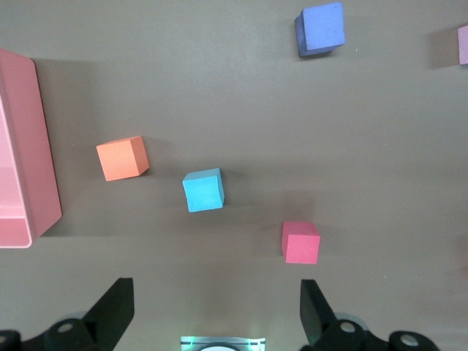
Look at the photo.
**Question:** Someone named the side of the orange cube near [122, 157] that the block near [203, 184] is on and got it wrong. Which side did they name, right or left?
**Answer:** left

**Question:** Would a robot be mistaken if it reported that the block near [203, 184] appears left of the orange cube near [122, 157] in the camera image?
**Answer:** yes

